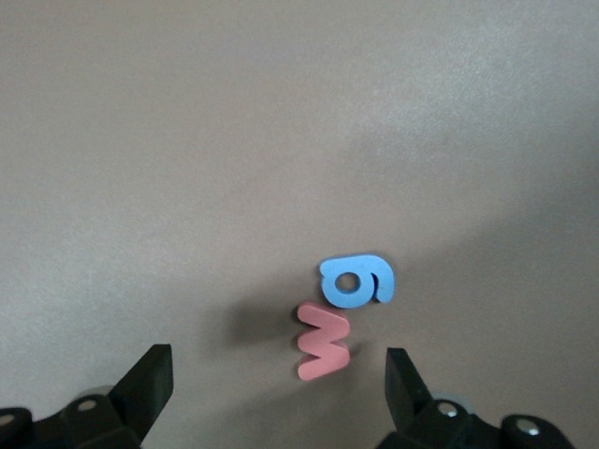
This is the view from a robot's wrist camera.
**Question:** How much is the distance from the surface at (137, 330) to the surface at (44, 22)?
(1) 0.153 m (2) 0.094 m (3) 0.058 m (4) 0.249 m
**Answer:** 1

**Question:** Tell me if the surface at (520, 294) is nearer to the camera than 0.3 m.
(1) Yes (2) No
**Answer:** 1

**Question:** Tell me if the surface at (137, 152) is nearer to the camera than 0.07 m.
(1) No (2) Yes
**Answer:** 1

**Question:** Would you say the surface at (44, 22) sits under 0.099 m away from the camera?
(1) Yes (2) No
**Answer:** 2

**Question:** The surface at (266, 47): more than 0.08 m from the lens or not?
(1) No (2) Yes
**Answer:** 2

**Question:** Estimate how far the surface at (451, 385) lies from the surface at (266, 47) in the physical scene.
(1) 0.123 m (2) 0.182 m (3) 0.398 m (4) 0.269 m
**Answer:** 2

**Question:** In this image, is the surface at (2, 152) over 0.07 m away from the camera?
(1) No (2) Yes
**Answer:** 2

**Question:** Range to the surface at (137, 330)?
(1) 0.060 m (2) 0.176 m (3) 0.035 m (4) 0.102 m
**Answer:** 2

